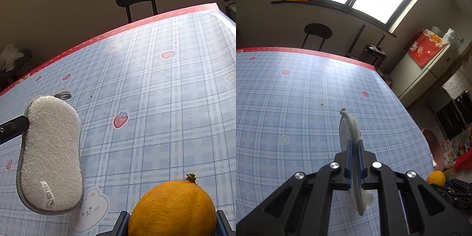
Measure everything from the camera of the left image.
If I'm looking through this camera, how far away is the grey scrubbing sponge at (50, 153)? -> I'd say 25.1 centimeters.
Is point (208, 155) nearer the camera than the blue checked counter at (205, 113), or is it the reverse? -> Point (208, 155) is the nearer one.
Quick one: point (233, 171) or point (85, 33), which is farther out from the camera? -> Probably point (85, 33).
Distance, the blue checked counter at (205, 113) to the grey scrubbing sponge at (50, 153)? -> approx 20.4 centimeters
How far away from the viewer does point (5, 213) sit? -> 34.3 centimeters.
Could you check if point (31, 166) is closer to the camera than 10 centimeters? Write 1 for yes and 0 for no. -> 0
